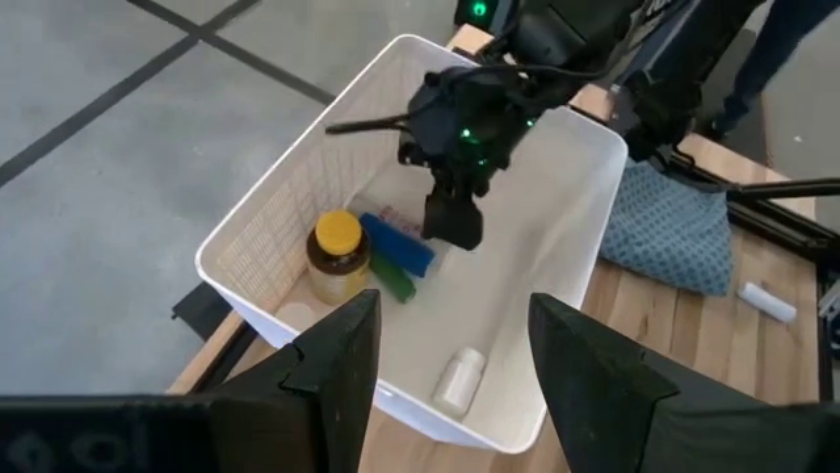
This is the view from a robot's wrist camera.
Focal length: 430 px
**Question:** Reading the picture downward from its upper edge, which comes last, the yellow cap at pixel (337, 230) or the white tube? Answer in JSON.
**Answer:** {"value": "the white tube"}

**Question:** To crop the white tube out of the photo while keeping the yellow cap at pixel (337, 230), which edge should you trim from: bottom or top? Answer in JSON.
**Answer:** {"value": "bottom"}

